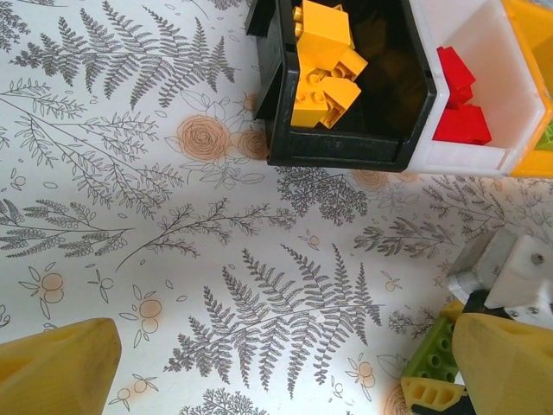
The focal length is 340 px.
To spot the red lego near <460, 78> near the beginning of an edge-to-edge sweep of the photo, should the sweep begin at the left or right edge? right
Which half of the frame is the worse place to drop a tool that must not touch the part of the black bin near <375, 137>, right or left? right
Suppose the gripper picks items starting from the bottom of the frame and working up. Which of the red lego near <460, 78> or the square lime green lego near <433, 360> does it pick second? the red lego
